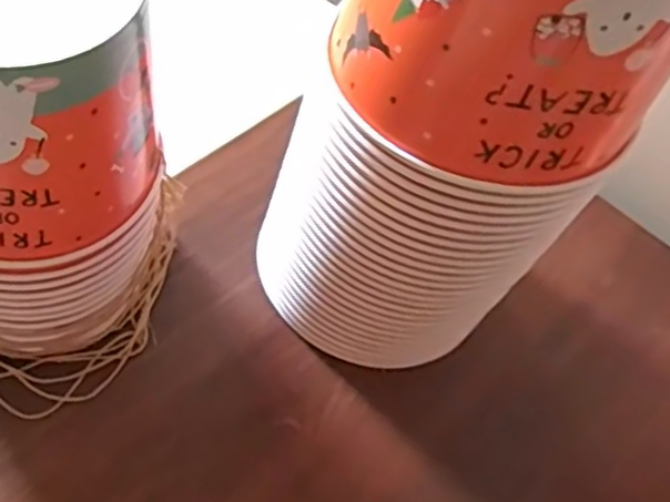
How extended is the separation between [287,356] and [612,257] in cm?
27.5

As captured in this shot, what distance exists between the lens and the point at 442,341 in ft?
1.778

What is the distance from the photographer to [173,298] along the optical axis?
20.27 inches

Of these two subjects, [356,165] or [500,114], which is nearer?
[500,114]

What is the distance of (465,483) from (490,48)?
29.7cm

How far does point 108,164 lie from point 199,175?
216 mm

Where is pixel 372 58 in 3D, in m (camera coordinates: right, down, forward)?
(0.016, -0.091, 0.357)

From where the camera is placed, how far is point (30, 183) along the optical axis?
336mm

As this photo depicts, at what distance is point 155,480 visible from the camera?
0.447m

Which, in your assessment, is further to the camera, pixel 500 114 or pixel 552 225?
pixel 552 225

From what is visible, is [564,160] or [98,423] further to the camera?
[98,423]

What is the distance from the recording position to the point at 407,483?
495mm

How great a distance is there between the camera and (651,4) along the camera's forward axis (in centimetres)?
30.1

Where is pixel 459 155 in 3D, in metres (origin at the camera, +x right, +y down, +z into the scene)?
(0.054, -0.044, 0.359)

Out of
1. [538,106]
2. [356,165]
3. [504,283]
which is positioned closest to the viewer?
[538,106]

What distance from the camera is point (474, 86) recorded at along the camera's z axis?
332 mm

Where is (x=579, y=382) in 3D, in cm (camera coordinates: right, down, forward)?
(16.1, 8.9, 57.2)

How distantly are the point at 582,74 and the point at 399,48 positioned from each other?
0.073 metres

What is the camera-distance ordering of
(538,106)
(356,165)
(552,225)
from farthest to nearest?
(552,225), (356,165), (538,106)

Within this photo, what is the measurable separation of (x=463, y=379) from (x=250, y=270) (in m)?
0.161

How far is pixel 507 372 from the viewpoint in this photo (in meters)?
0.553

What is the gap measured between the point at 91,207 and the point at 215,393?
17.0 centimetres

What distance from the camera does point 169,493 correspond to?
447mm
